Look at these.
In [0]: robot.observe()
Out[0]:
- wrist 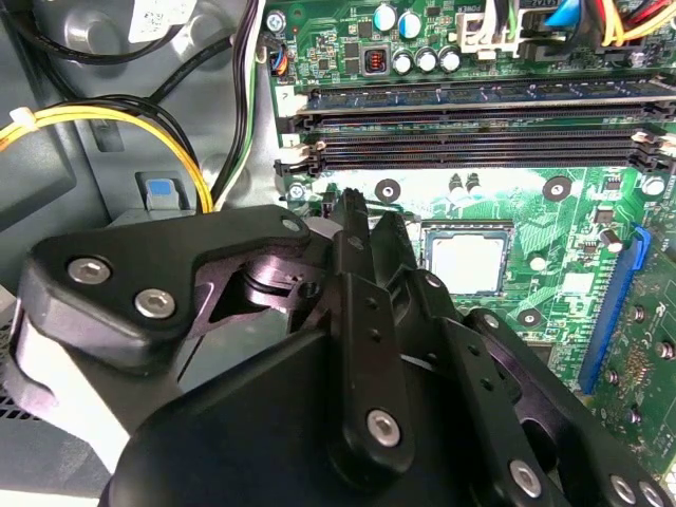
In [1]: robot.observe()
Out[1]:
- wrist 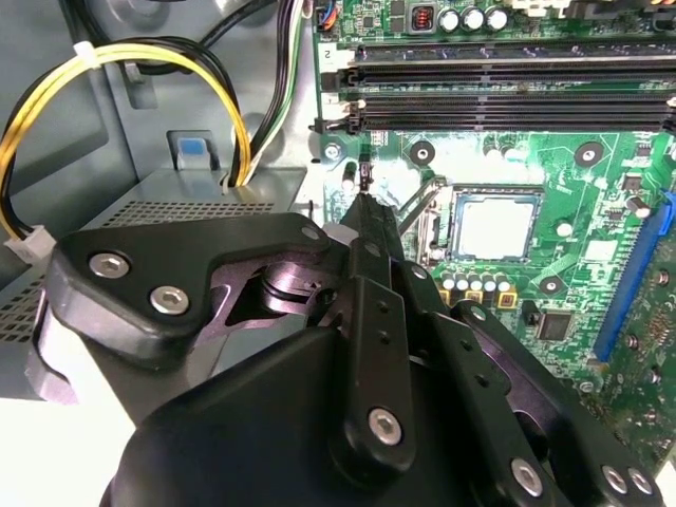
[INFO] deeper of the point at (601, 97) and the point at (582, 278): point at (582, 278)
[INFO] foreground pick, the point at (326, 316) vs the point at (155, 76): point at (326, 316)
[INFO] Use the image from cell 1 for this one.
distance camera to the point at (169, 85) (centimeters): 20.8
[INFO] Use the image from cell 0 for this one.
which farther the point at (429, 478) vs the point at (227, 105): point at (227, 105)
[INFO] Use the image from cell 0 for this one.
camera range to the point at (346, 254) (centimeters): 11.7
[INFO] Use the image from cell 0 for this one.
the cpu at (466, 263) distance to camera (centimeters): 20.6
